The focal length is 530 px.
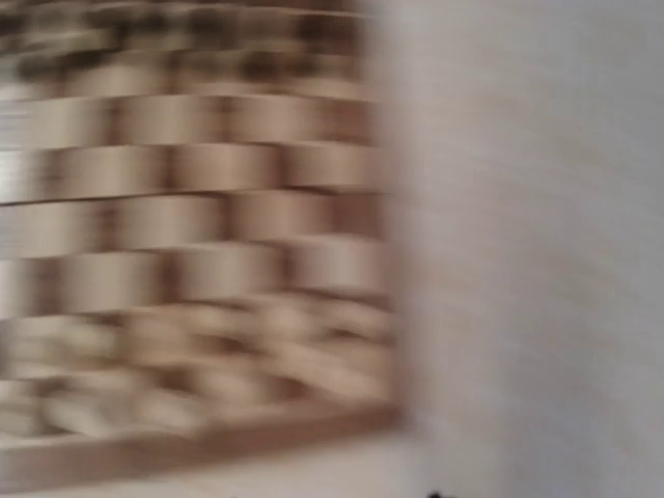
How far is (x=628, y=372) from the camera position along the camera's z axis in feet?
1.191

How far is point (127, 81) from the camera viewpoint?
272mm

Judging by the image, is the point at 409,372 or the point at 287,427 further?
the point at 409,372

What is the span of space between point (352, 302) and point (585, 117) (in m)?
0.261

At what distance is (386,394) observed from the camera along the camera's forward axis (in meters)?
0.282

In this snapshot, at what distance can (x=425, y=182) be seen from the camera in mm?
341

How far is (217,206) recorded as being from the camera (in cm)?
27.4

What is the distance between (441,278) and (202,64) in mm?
194

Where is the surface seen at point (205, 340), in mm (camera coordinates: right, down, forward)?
(-61, 46, 260)

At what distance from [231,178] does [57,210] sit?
0.092 meters

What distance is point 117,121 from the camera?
26.7cm

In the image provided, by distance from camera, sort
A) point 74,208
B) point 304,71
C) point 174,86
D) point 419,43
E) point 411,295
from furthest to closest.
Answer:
point 419,43, point 411,295, point 304,71, point 174,86, point 74,208

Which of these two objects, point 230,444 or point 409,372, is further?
point 409,372

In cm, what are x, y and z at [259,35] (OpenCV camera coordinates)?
(-4.0, -12.6, 29.9)

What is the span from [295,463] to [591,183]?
0.980 feet

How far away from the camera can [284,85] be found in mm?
297

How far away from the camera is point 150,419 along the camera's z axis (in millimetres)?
246
